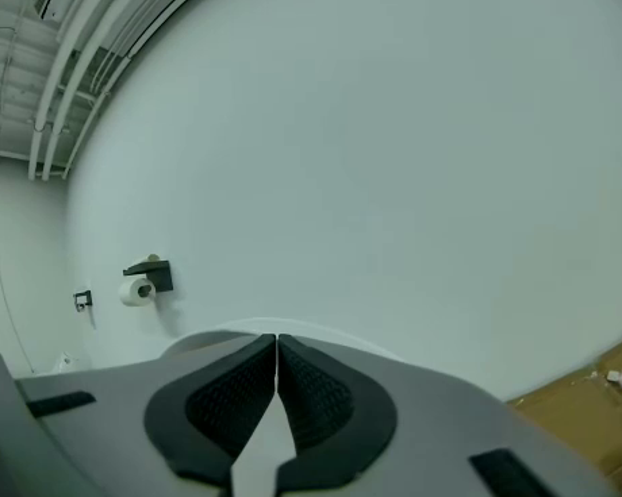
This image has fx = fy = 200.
Of pixel <111, 170> and pixel <157, 197>, which lies nearer to the camera?
Answer: pixel <157, 197>
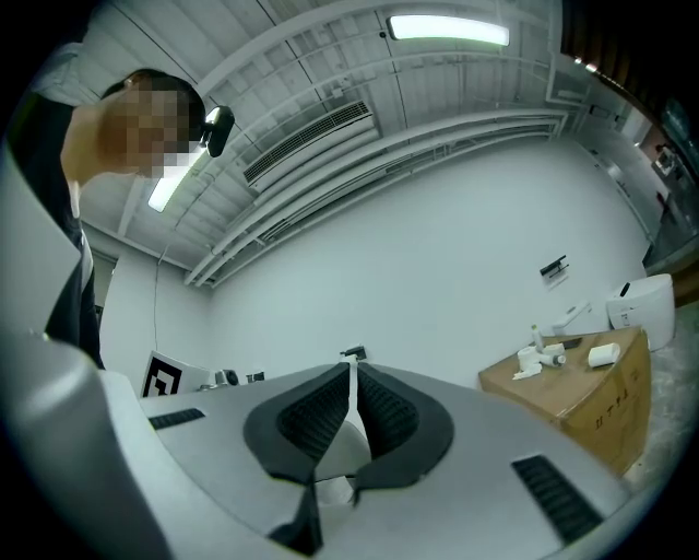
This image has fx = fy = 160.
Of pixel <483, 208> and pixel <502, 278>, which lies nearer to the camera?
Answer: pixel <502, 278>
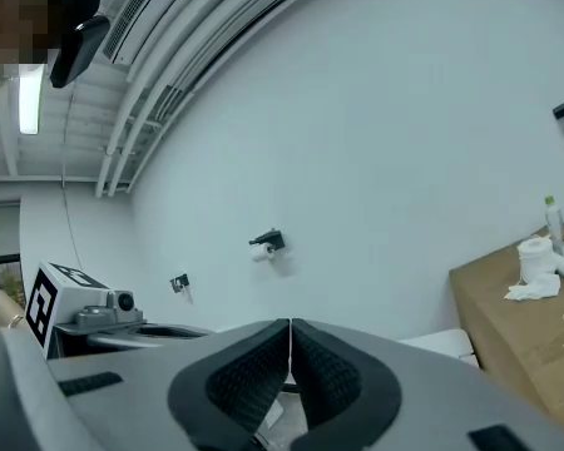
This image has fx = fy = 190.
Of pixel <243, 169> and pixel <132, 273>, which lies nearer to the camera?
Answer: pixel <243, 169>
